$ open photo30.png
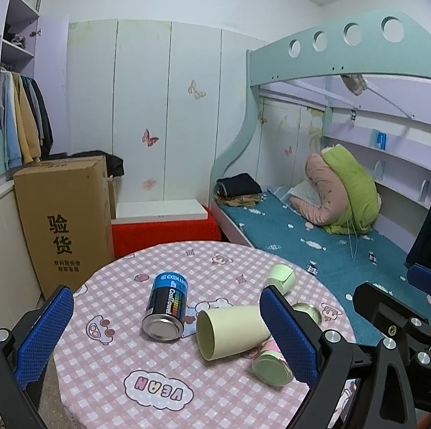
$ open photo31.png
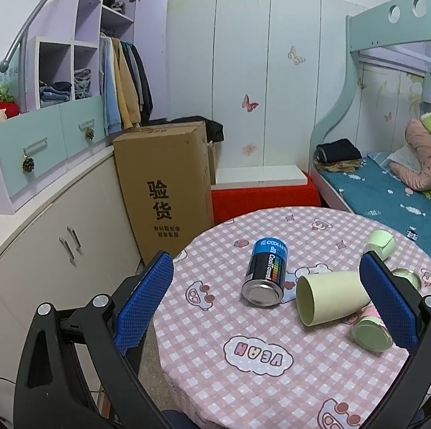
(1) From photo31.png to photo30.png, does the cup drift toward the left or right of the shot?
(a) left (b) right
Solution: a
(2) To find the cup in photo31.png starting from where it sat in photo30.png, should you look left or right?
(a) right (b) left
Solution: a
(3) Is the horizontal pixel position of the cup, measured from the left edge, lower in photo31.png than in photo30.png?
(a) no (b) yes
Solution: a
